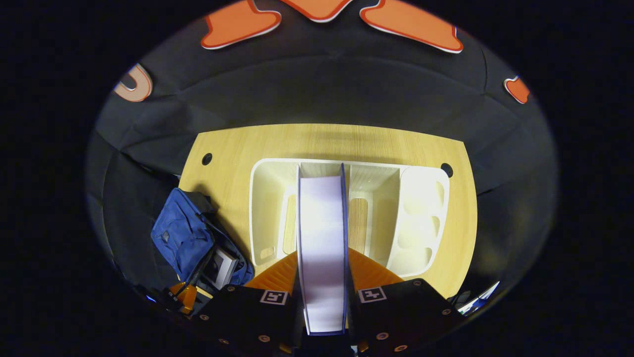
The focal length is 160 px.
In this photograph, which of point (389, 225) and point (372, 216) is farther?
point (372, 216)

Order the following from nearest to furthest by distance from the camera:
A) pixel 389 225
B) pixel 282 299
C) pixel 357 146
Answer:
pixel 282 299 → pixel 389 225 → pixel 357 146

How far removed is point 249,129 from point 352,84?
1.335 feet

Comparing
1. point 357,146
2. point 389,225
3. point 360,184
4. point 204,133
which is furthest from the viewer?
point 204,133

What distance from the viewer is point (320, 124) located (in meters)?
0.488

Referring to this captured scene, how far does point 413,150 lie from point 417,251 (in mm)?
355

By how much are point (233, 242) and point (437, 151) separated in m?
0.724

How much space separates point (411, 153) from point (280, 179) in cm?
39.4

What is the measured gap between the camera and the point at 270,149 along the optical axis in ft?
1.566

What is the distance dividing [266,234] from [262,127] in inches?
15.65

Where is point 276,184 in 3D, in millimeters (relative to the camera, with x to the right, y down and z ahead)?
(-94, 15, 357)

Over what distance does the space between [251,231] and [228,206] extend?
224mm

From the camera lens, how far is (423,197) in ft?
0.729

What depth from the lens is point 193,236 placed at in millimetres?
312

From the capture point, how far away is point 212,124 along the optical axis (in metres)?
0.451

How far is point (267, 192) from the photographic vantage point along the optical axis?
1.073 ft

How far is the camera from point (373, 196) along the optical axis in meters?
0.371

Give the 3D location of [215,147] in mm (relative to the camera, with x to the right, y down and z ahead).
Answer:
(-390, -136, 512)

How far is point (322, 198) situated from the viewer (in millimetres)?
131

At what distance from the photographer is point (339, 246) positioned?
4.45 inches

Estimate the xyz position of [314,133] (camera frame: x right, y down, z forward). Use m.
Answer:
(-0.007, -0.158, 0.481)

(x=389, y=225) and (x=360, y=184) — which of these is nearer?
(x=389, y=225)

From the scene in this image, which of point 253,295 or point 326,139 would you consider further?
point 326,139
